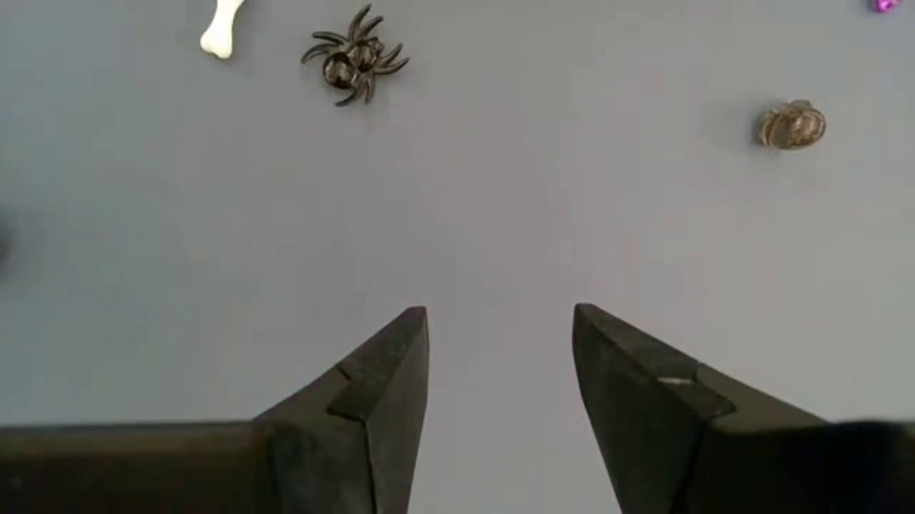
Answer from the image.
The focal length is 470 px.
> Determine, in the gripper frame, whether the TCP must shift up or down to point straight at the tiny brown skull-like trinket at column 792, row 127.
up
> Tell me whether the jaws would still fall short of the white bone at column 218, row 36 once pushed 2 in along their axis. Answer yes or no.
Yes.
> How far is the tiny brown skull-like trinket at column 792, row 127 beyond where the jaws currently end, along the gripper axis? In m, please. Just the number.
0.095
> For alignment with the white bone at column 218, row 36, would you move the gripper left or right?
left
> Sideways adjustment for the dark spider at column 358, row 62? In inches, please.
left: 1.7
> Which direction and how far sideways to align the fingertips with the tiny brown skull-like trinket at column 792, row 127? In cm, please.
right: 12.4
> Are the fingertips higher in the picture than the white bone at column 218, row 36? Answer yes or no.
No.
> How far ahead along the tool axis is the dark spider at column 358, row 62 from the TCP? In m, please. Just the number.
0.075
